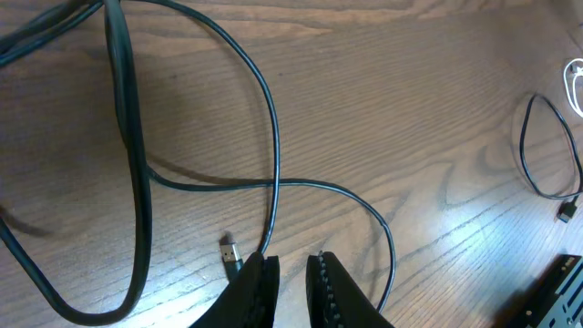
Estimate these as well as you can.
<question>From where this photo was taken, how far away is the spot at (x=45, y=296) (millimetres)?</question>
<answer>Around 167 millimetres.</answer>
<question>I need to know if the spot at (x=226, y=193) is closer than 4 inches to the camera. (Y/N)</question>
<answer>N</answer>
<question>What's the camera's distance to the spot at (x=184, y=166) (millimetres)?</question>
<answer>The camera is 212 millimetres from the spot at (x=184, y=166).</answer>
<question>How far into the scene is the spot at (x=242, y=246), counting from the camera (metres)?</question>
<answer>The spot at (x=242, y=246) sits about 0.224 metres away.</answer>
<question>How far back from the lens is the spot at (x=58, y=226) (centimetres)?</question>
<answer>Maybe 17.5 centimetres.</answer>
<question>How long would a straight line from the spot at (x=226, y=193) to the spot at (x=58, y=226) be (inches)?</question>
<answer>approx 4.1 inches</answer>
